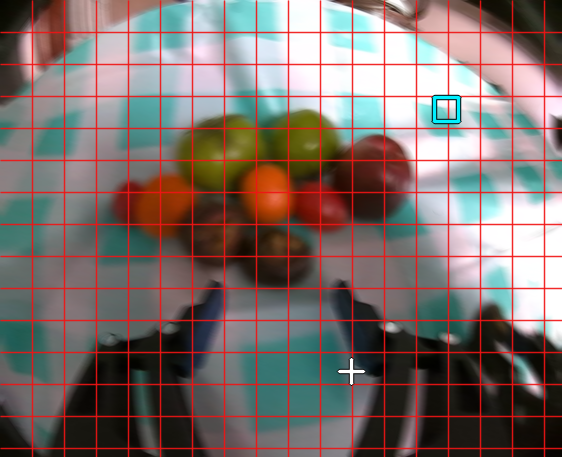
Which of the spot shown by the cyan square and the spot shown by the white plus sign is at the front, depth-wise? spot shown by the white plus sign
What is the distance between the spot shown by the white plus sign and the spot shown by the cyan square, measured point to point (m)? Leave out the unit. 0.321
